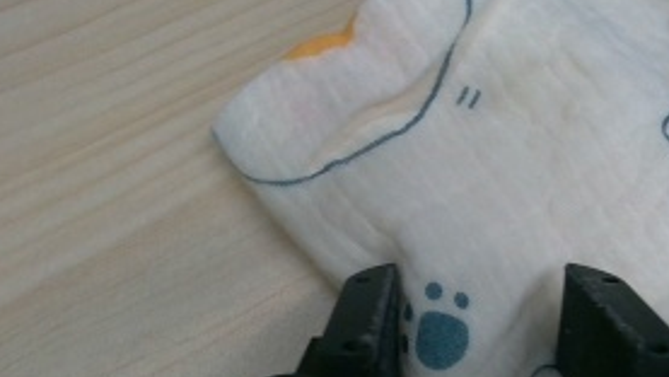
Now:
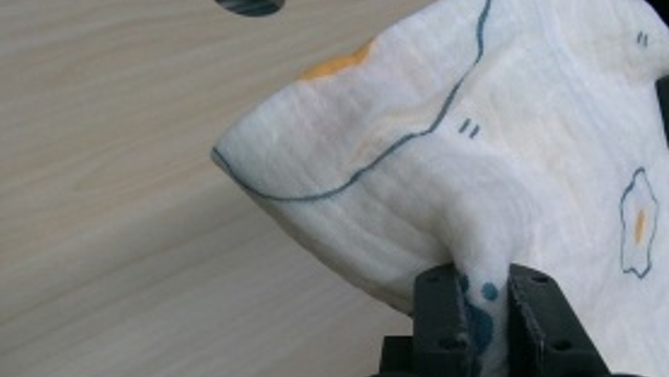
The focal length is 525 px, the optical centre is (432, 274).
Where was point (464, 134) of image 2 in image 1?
moved
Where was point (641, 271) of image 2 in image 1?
moved
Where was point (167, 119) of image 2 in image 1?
out of view
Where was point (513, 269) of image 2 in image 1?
moved
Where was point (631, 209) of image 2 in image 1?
moved
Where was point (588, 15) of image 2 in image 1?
out of view
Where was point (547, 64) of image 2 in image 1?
moved
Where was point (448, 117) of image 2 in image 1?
moved
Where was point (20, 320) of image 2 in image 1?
out of view
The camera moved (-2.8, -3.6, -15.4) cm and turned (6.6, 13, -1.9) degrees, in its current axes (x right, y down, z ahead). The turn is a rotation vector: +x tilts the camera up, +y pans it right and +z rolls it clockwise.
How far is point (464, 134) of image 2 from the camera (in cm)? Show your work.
Same point in image 1: it moved, so can't triangulate
Depth by eye ≈ 10.1 cm
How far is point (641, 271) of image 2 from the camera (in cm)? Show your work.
Same point in image 1: it moved, so can't triangulate
Depth by eye ≈ 13.9 cm
